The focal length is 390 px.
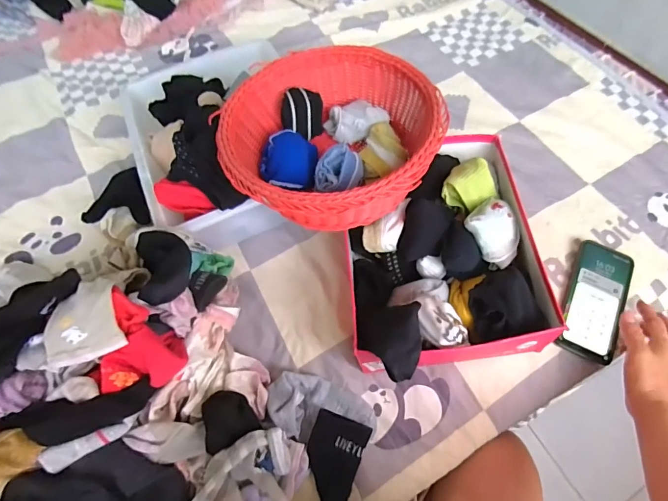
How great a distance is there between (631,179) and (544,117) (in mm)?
186

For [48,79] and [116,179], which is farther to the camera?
[48,79]

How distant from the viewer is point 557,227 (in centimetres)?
56.9

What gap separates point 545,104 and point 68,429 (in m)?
0.875

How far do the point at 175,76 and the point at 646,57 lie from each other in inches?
52.78

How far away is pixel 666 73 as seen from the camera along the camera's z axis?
1.106 meters

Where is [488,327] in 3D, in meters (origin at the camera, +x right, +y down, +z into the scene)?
(0.181, 0.089, 0.438)

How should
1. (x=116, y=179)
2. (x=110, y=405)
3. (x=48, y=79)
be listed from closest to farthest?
1. (x=110, y=405)
2. (x=116, y=179)
3. (x=48, y=79)

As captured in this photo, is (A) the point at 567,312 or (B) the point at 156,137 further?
(B) the point at 156,137

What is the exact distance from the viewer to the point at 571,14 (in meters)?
1.298

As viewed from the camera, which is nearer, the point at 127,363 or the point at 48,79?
the point at 127,363

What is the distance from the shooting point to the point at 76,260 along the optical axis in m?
0.670

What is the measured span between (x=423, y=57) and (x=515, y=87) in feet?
0.673

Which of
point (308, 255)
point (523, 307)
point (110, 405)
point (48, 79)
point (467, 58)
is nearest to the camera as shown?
point (523, 307)

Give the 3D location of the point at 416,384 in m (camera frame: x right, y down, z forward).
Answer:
(0.111, 0.176, 0.509)

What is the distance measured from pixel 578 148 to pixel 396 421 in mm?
557

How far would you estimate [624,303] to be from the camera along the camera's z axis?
1.650 ft

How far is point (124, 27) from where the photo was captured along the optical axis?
93.1 centimetres

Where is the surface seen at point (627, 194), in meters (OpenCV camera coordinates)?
(0.485, -0.092, 0.599)

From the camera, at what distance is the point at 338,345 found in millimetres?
554

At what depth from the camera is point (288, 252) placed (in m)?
0.636

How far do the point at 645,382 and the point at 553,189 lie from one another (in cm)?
33.3

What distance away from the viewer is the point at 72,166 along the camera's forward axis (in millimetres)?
785
